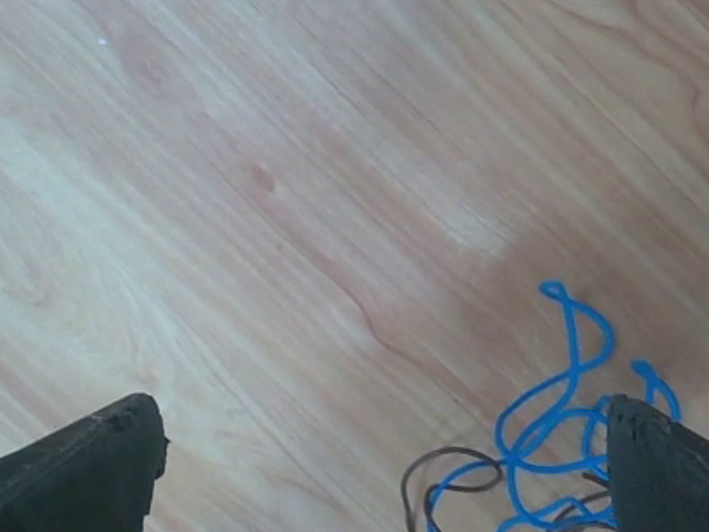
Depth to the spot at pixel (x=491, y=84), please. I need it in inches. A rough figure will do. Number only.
8
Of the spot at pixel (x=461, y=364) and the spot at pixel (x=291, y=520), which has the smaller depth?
spot at pixel (x=461, y=364)
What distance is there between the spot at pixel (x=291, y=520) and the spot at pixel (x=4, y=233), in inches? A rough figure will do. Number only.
6
